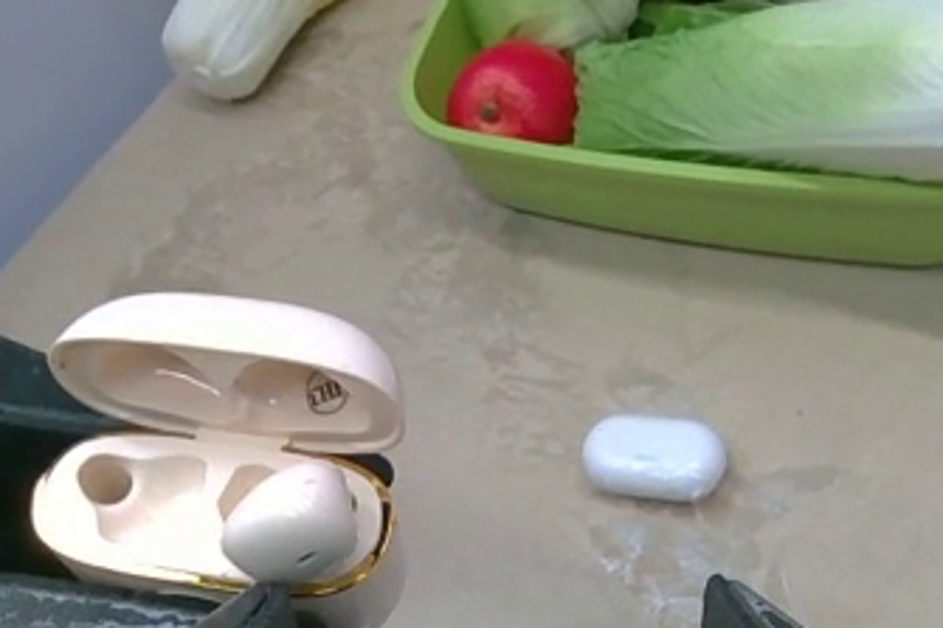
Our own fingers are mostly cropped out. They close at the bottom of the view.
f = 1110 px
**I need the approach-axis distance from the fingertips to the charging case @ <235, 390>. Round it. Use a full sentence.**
Moving straight along its axis, the tool tip reaches the level of the charging case @ <235, 390> after 3 cm.

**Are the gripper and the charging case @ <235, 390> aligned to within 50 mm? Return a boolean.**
true

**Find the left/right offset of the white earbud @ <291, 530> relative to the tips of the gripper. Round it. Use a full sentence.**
Laterally, the white earbud @ <291, 530> lies away from the gripper tips by 3 cm to the left.

